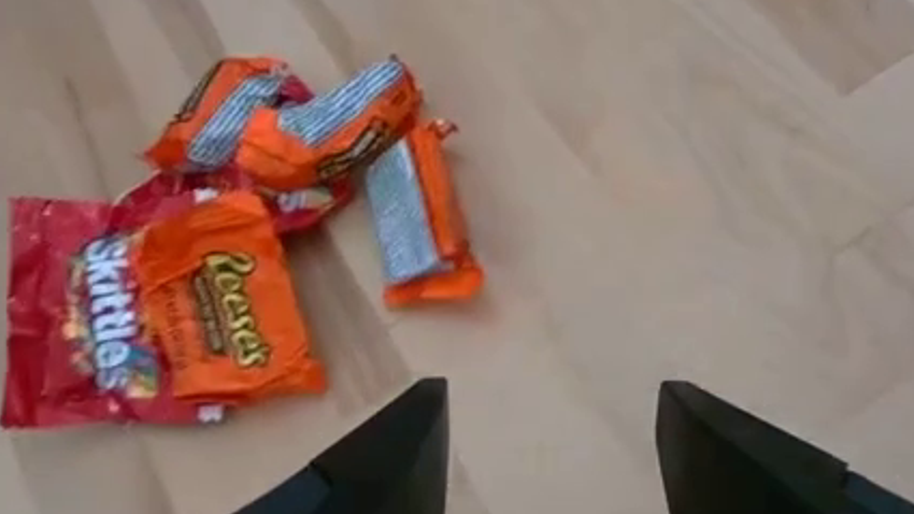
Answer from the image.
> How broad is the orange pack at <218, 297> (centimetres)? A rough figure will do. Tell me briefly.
The span of the orange pack at <218, 297> from edge to edge is 5 cm.
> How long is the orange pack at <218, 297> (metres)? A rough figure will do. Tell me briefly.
A ruler laid along the orange pack at <218, 297> would read about 0.07 m.
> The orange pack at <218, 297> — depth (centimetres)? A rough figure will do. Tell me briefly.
In this image, the depth of the orange pack at <218, 297> is roughly 24 cm.
